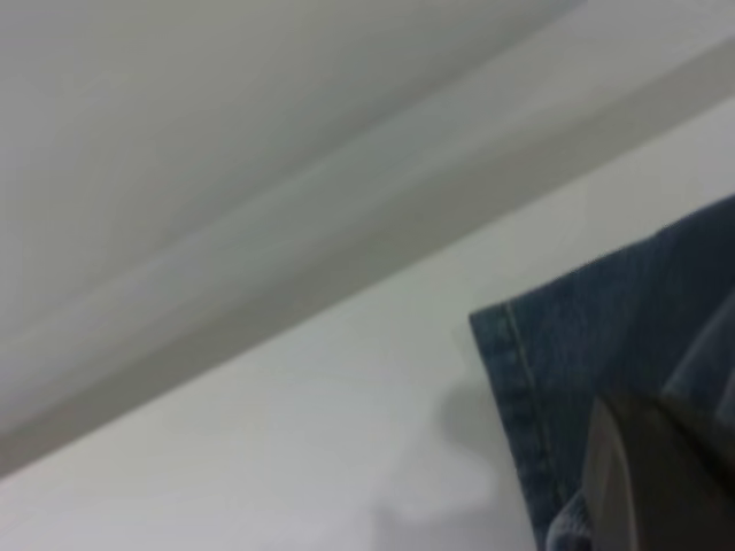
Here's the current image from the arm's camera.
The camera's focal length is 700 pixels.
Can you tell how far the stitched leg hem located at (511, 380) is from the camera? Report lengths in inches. 12.0
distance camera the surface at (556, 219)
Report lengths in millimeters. 327
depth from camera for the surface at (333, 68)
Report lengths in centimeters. 28.9
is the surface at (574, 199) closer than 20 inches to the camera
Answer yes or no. Yes.
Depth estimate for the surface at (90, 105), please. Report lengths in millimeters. 254
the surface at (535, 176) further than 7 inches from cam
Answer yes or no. Yes.
